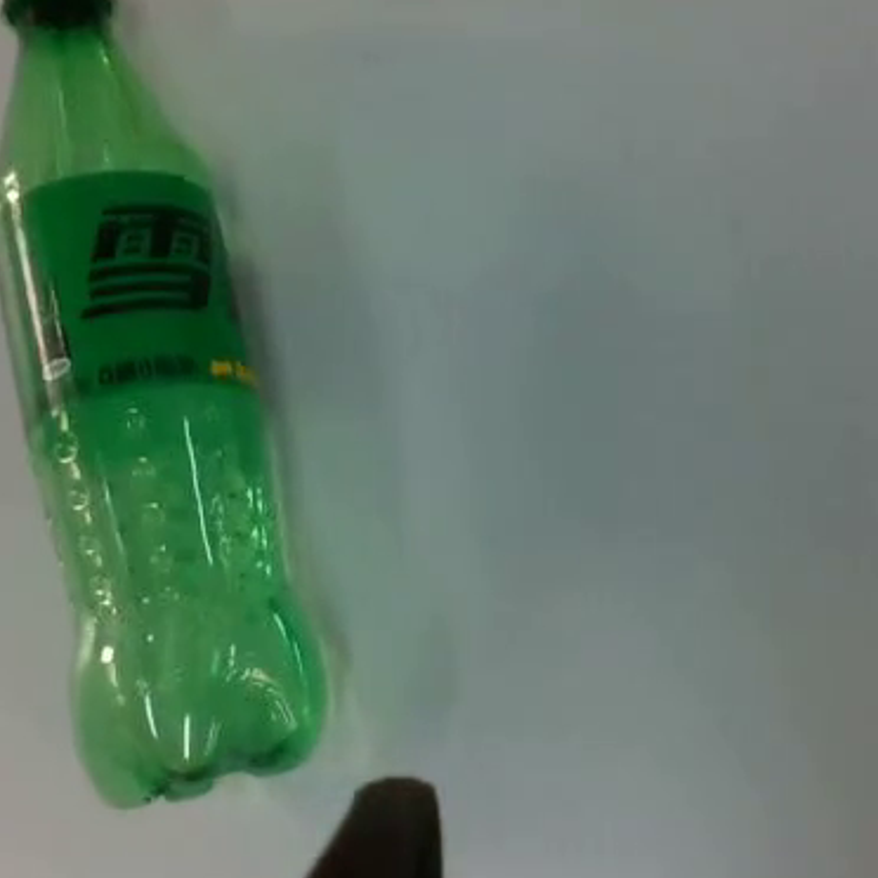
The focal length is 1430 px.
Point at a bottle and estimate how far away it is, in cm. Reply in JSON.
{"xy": [199, 688], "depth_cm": 35.3}
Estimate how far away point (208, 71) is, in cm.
43.9
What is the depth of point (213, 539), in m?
0.360
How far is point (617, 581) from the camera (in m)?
0.392
